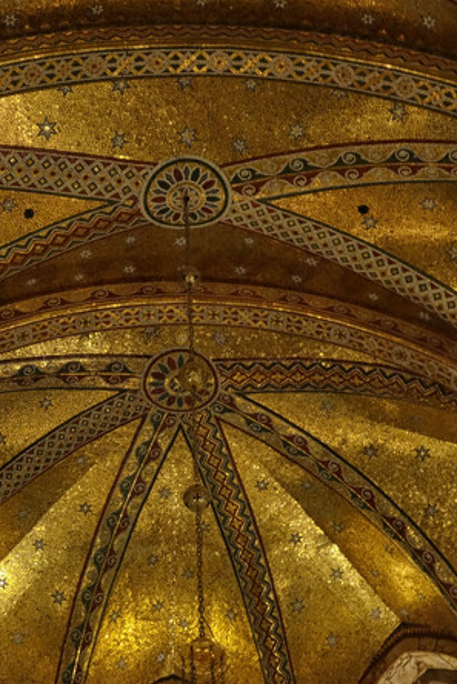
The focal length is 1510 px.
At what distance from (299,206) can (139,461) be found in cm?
375

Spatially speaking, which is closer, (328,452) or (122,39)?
(122,39)

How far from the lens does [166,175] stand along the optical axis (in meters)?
11.2

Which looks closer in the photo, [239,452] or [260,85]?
[260,85]

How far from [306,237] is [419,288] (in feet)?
3.13

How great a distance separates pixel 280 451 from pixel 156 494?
1.41 m

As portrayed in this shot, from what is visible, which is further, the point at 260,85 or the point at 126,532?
the point at 126,532

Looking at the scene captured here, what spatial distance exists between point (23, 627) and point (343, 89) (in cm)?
657

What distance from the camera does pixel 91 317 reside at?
12253mm

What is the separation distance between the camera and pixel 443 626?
1428cm

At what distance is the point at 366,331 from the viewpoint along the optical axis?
1211cm

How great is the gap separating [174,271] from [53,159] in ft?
5.59

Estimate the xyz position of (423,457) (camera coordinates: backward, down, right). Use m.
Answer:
(-13.63, 1.04, 1.75)

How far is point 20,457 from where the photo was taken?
1371cm

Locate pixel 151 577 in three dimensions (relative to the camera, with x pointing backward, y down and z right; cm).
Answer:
(-1480, 233, -76)

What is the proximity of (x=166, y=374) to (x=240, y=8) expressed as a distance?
4.12 meters

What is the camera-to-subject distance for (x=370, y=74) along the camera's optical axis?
10136mm

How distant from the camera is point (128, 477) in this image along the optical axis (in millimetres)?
14216

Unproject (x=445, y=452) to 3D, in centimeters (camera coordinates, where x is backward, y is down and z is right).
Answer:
(-1356, 99, 193)

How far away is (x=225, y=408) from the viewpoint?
13.8m

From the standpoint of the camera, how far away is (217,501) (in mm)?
14360
